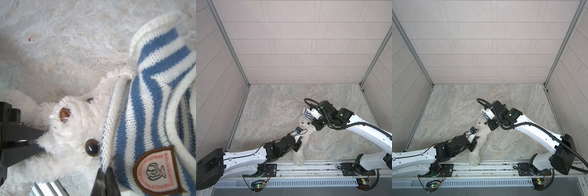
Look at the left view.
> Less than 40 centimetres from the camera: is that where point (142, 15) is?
Yes
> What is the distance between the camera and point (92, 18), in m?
That's 0.328 metres.
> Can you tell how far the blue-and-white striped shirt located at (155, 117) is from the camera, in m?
About 0.089 metres from the camera.
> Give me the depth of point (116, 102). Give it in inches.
3.9 inches, roughly.
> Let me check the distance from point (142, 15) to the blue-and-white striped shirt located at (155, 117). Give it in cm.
Close to 29.0 centimetres.
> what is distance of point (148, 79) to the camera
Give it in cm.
Somewhere near 9.1 centimetres.
